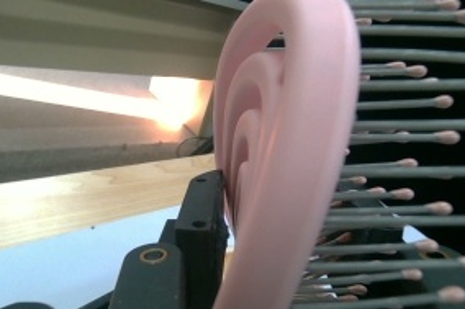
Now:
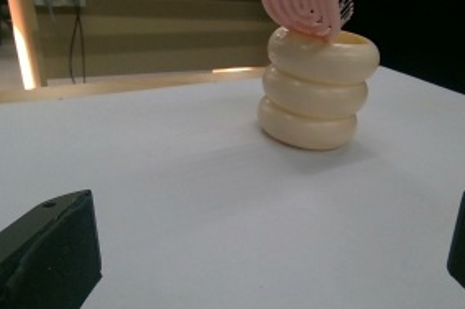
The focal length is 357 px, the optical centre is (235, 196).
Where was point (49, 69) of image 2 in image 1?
out of view
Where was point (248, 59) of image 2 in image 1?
[191, 70]
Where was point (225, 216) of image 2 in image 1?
out of view
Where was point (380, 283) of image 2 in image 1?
out of view
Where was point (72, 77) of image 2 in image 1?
out of view
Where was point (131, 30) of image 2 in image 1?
[50, 16]
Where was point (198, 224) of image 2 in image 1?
out of view
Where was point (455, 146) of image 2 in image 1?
out of view
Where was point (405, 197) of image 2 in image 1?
out of view
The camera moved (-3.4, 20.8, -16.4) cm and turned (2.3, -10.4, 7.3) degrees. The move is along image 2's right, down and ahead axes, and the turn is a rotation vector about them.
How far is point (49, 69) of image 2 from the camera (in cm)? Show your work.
Match in image 1: out of view, so can't triangulate
Depth ≈ 140.4 cm
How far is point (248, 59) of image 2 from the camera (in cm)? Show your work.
Match in image 1: (191, 70)
Lens distortion: small
With the camera's turn undone = (191, 70) rotated by (-2.3, 10.4, -7.3) degrees = (242, 89)
Disparity in y = 89 − 59 = 30 px
Pixels from centre = 89 − 196 = -107 px
Depth = (focal length × move down − pixels from centre × move ahead) / disparity = (357 × 20.8 − (-107) × (-16.4)) / 30 = (7425.6 − 1754.8) / 30 = 5670.8 / 30 = 189.0 cm
